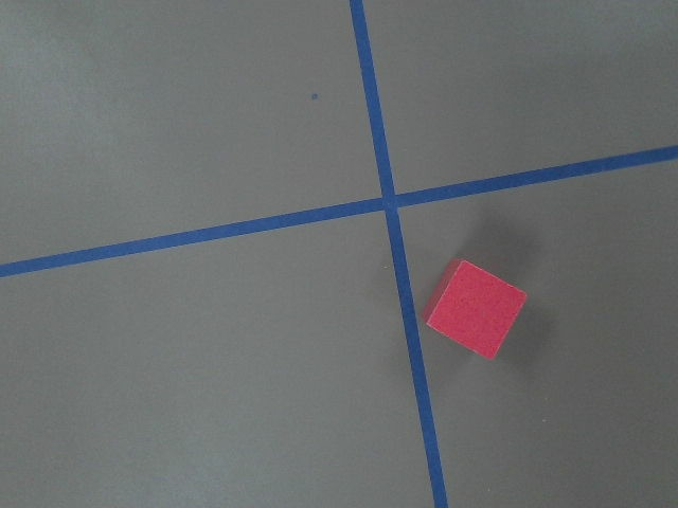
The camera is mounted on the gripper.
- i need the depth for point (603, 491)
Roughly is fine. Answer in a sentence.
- It's roughly 15 in from the lens.
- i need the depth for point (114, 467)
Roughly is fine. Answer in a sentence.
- It's roughly 16 in from the lens.
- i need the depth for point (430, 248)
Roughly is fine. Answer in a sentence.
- It's roughly 15 in from the lens.
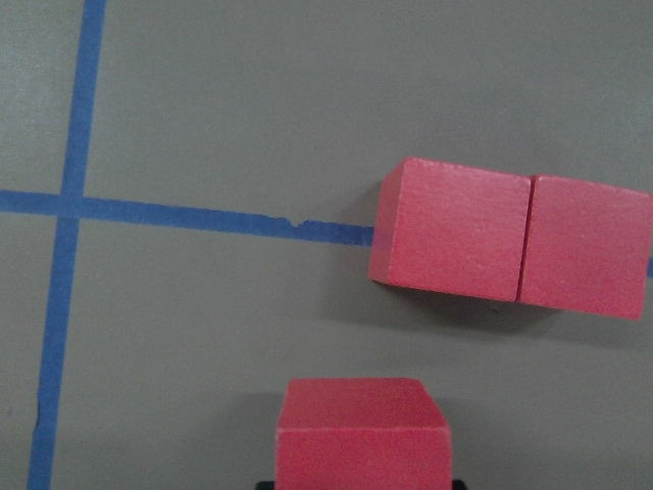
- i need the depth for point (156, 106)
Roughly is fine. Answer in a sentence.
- It's roughly 9 in from the lens.
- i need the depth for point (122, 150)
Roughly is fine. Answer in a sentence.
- It's roughly 9 in from the lens.
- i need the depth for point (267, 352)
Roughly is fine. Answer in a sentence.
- It's roughly 9 in from the lens.
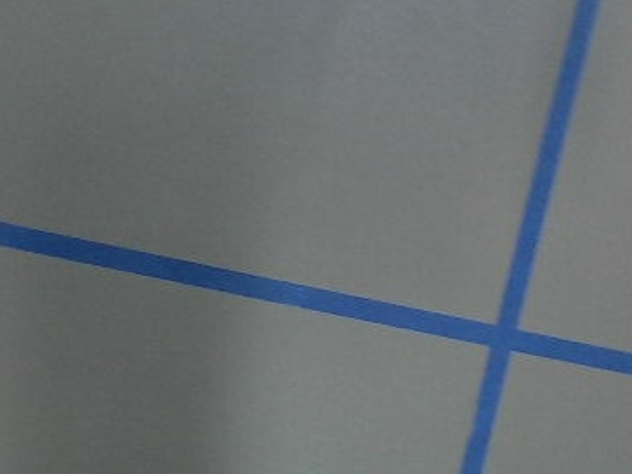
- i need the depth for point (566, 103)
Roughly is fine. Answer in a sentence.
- It's roughly 14 in from the lens.
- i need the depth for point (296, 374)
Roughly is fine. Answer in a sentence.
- It's roughly 14 in from the lens.
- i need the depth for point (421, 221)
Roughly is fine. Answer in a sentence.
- It's roughly 14 in from the lens.
